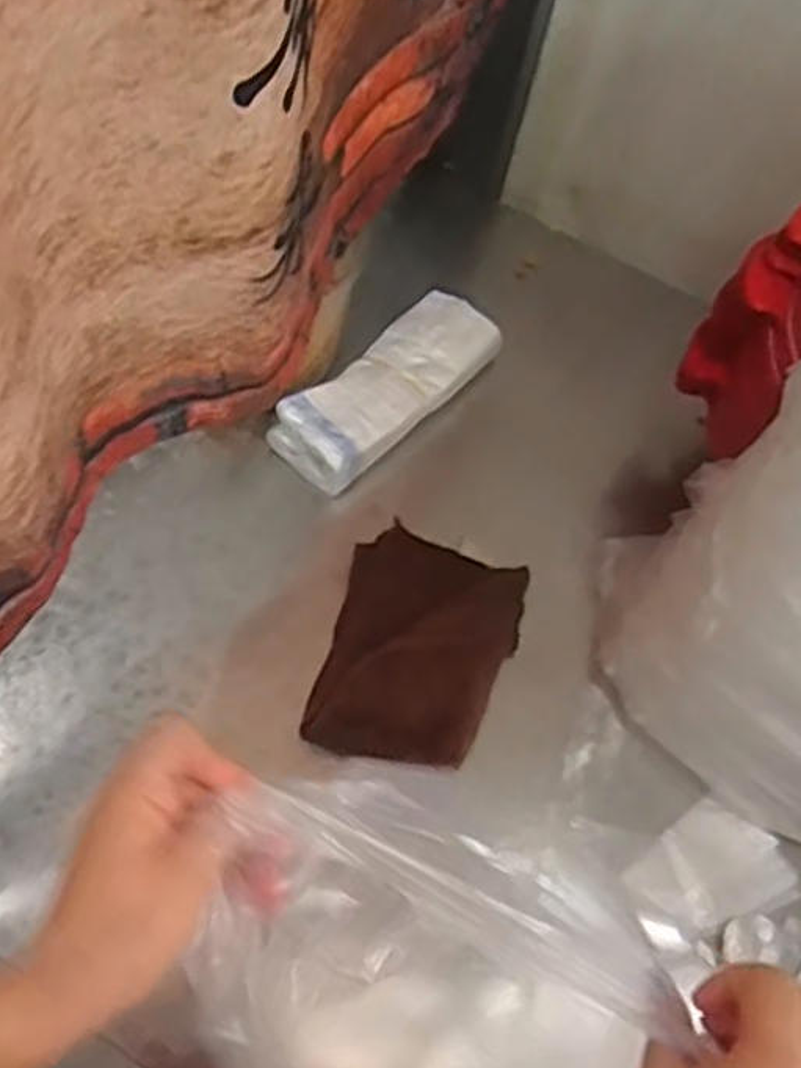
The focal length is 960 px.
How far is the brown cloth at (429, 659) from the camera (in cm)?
68.8
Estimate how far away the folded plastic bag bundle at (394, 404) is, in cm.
79.1
